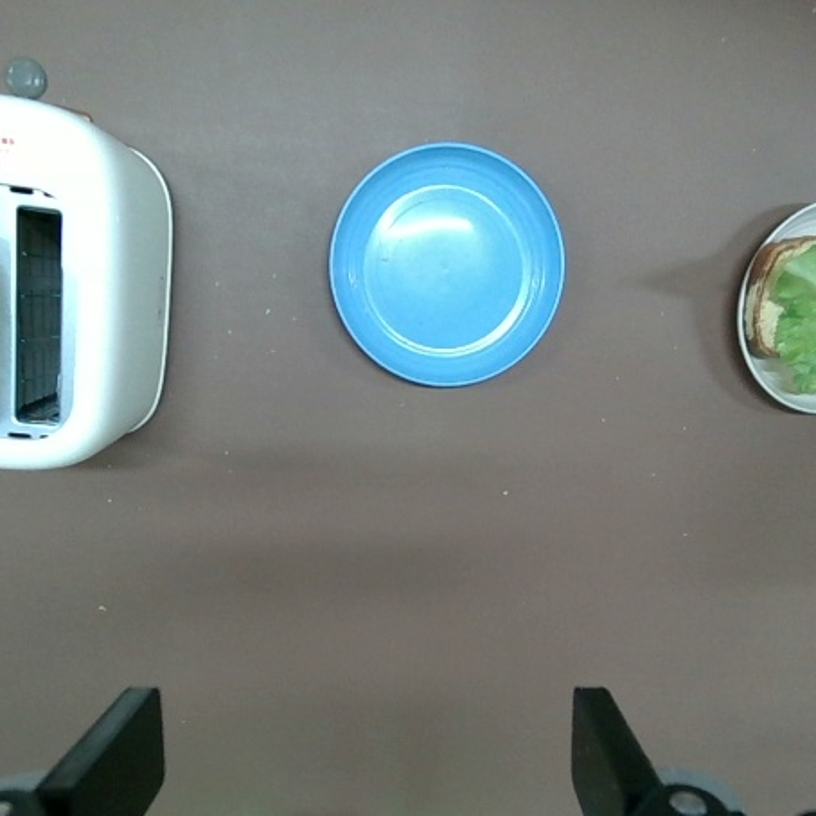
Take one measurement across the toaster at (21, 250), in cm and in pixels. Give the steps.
Actual size ≈ 21.8 cm
Opposite edges: (2, 468), (35, 101)
Size in pixels = √((35 - 2)² + (468 - 101)²) = 368 px
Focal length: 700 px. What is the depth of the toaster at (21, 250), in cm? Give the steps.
Distance from the camera = focal length × actual size / size in pixels = 700 × 21.8 / 368 = 41.5 cm
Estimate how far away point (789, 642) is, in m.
0.739
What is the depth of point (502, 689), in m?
0.700
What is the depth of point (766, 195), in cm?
63.3
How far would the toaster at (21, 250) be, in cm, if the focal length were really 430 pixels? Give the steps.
Distance from the camera = focal length × actual size / size in pixels = 430 × 21.8 / 368 = 25.5 cm
